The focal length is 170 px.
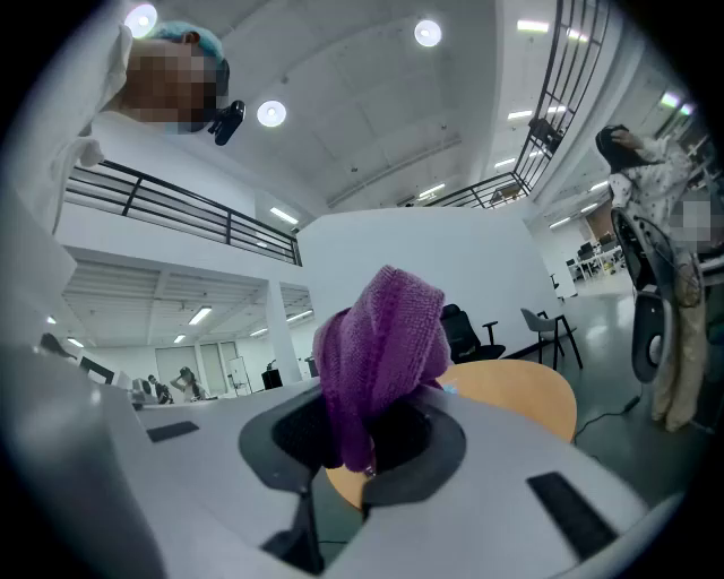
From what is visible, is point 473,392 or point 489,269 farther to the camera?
point 489,269

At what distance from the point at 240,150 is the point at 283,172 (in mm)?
1458

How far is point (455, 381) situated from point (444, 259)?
206.6cm

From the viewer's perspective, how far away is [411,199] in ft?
22.28

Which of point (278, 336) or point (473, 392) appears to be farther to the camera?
point (278, 336)

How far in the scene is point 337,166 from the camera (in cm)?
484.5

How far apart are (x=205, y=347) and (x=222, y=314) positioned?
309.0 cm

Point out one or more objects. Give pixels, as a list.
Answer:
- cloth [378,338]

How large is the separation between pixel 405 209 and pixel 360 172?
12.721 ft

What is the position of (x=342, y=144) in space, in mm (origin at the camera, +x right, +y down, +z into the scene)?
(-452, -4401, 4117)

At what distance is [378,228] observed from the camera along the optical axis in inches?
113.17

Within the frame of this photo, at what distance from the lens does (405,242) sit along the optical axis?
8.721 feet

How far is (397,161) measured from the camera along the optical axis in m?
5.11

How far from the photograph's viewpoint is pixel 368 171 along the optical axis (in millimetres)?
5317

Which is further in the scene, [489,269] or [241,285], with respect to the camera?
[241,285]

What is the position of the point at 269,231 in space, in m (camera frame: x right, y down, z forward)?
(-1.861, -1.298, 3.282)

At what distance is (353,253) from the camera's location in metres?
3.01

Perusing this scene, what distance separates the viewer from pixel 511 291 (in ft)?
6.54
